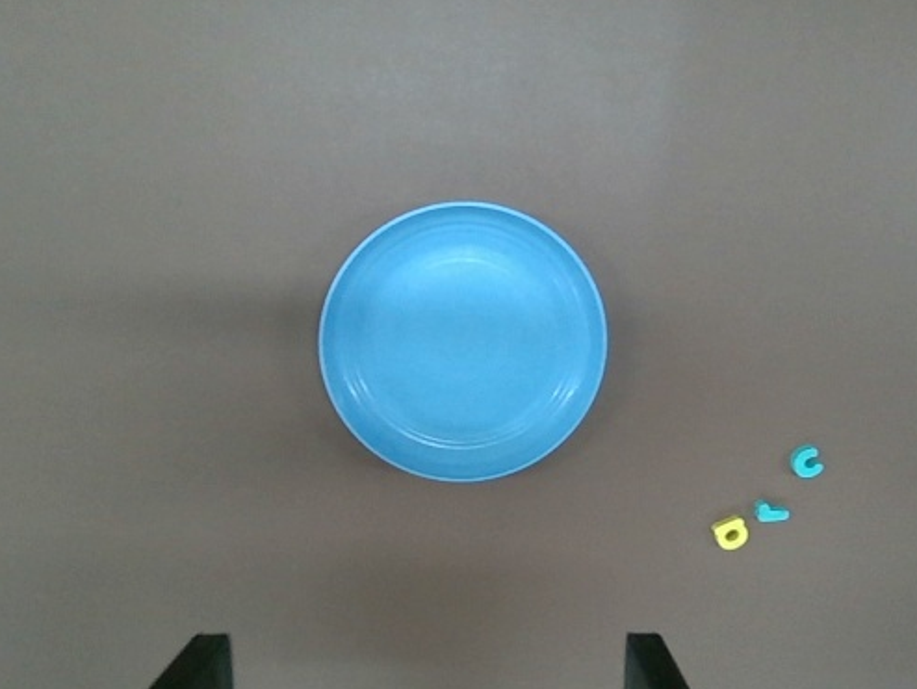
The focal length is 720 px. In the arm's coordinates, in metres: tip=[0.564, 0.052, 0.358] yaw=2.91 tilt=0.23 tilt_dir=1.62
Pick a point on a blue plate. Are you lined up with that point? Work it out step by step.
Blue plate: pixel (461, 340)
Spot straight below the gripper: (426, 315)
Error right in the image ~ 0.024 m
Error up in the image ~ -0.020 m
Image right, in the arm's axes = (cos(yaw), sin(yaw)) = (cos(2.91), sin(2.91)) = (-0.973, 0.230)
Image up, in the arm's axes = (-sin(yaw), cos(yaw)) = (-0.230, -0.973)
Move = error right * image right + error up * image up = 0.024 * (-0.973, 0.230) + (-0.020) * (-0.230, -0.973) = (-0.019, 0.025) m
Goal = tip + move = (0.564, 0.052) + (-0.019, 0.025) = (0.545, 0.077) m
Length of the move = sqrt((-0.019)**2 + 0.025**2) = 0.031 m
Lined up (within 0.02 m)? 0.031 >= 0.02, so no
